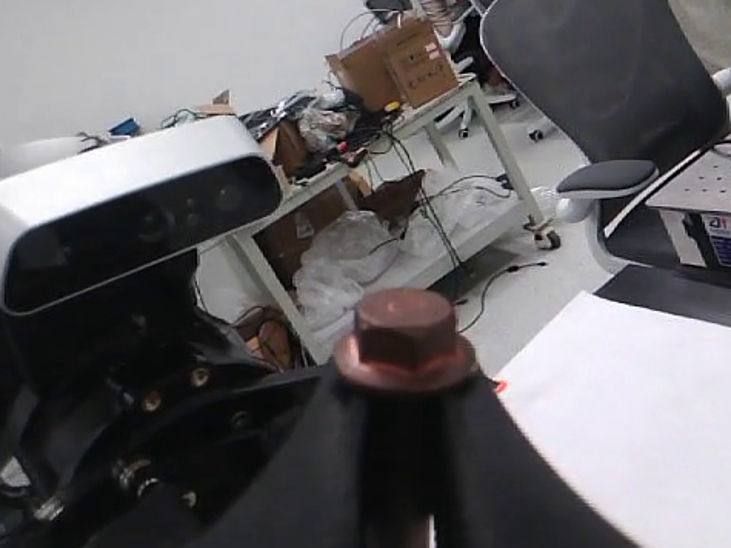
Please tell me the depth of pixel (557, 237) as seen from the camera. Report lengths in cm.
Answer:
Along the camera's viewing axis, pixel (557, 237) is 240.8 cm out.
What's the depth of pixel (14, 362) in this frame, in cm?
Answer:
The camera is separated from pixel (14, 362) by 22.6 cm.
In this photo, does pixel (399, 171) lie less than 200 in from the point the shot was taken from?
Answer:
yep
